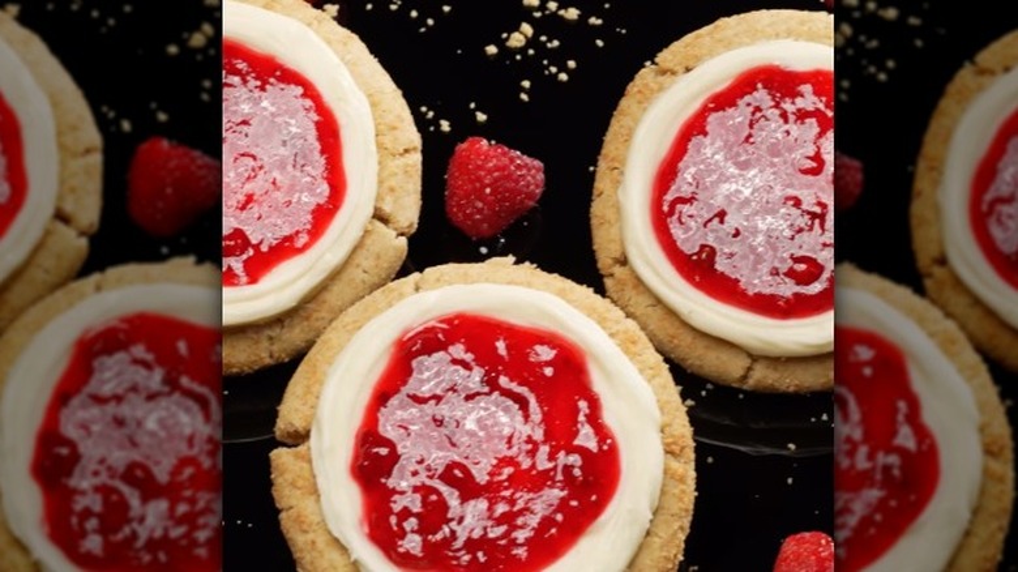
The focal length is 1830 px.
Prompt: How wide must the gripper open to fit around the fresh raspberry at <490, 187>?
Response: 2.3 cm

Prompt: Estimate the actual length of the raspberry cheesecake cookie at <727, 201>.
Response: 8.7 cm

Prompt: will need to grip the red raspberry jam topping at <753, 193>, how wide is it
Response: 5.8 cm

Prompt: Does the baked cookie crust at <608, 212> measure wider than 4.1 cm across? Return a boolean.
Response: true

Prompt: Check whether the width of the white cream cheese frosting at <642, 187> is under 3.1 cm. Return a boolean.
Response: false

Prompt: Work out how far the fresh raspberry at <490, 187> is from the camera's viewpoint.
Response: 44.7 cm

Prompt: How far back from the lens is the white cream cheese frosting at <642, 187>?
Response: 44.2 cm

